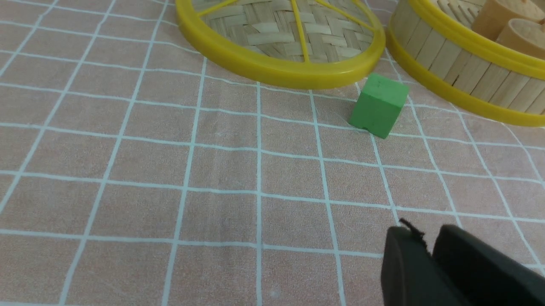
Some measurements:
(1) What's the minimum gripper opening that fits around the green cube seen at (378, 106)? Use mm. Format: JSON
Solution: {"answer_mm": 32}
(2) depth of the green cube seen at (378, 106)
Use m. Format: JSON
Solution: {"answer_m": 0.279}
